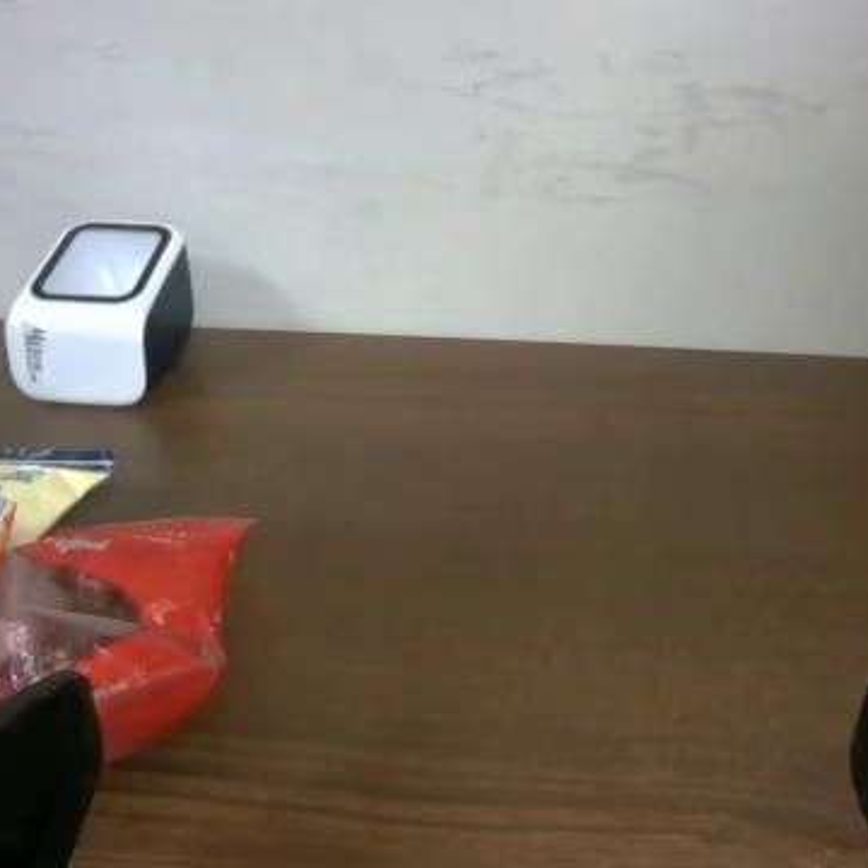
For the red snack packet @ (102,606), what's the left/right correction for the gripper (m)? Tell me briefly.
Measured left/right from the fingertips, the red snack packet @ (102,606) sits 0.143 metres to the left.
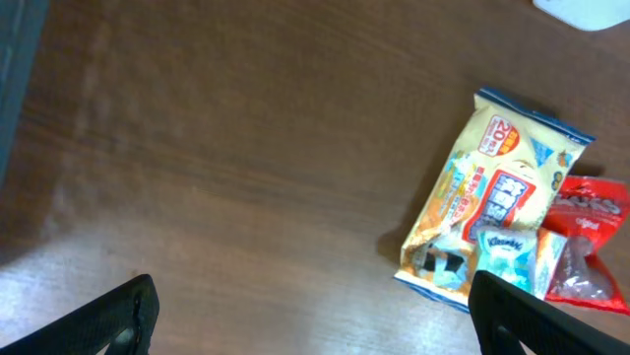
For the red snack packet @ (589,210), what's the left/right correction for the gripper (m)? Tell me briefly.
Measured left/right from the fingertips, the red snack packet @ (589,210) sits 0.296 metres to the right.
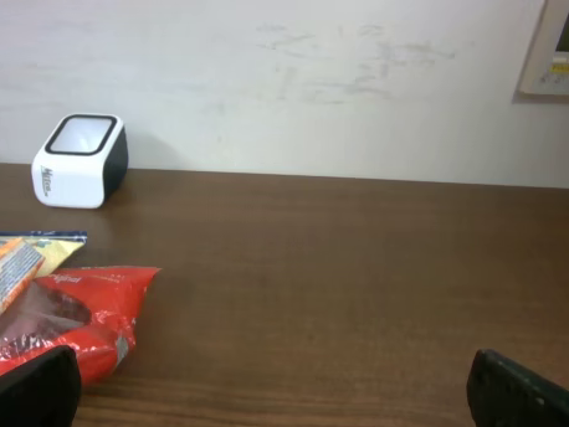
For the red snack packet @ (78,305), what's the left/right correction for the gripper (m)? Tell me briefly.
Measured left/right from the fingertips, the red snack packet @ (78,305) sits 0.146 metres to the left.
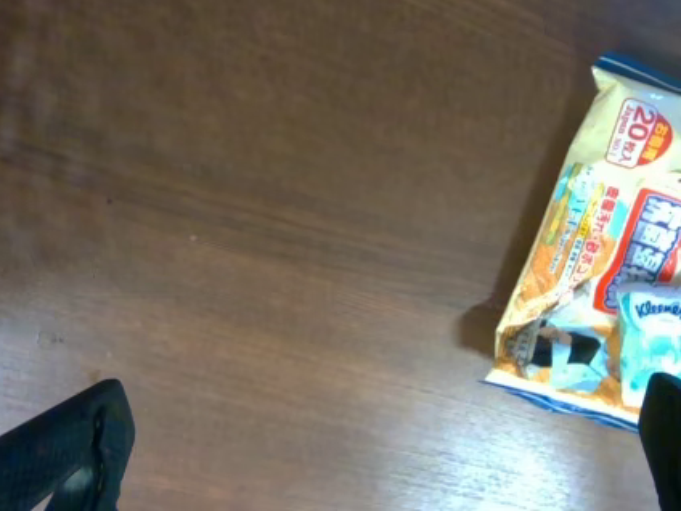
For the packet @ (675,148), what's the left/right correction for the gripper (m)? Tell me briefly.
Measured left/right from the fingertips, the packet @ (675,148) sits 0.174 metres to the right.
